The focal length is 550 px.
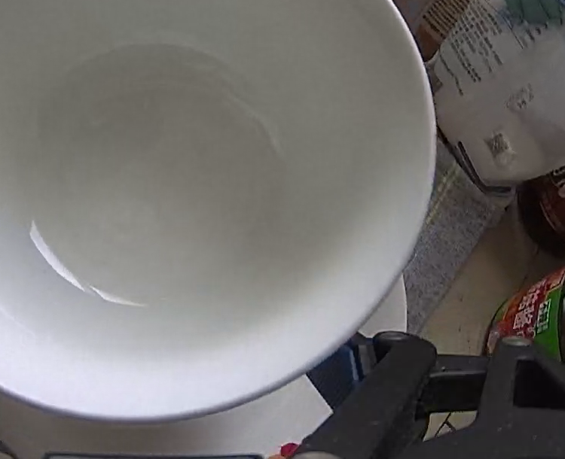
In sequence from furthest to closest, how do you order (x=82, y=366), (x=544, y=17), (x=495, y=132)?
1. (x=495, y=132)
2. (x=544, y=17)
3. (x=82, y=366)

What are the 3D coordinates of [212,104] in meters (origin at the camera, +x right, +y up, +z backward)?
(-0.016, 0.030, -0.131)

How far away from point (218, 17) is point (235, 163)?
3.4 cm

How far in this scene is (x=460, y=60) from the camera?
304 millimetres

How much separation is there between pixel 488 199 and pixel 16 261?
26.5cm

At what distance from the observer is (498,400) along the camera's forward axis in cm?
7.7

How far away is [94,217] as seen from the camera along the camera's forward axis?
0.123m

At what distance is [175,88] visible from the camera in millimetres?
129

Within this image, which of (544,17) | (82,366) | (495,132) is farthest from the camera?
(495,132)

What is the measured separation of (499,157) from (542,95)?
1.65 inches

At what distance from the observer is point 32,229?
0.115 metres

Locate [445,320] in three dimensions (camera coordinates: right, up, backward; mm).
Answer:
(86, -48, -281)

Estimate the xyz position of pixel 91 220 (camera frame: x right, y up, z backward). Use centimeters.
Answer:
(-4.3, 0.2, -12.2)

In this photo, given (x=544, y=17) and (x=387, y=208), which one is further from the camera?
(x=544, y=17)

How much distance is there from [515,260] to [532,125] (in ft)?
0.270

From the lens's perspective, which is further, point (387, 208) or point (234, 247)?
point (234, 247)

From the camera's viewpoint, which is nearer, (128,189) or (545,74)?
(128,189)

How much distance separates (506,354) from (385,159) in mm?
43

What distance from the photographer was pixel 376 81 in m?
0.108

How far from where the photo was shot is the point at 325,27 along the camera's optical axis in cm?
11.2

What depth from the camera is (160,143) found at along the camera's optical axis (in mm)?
129

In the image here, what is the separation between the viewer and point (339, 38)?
11.1 centimetres
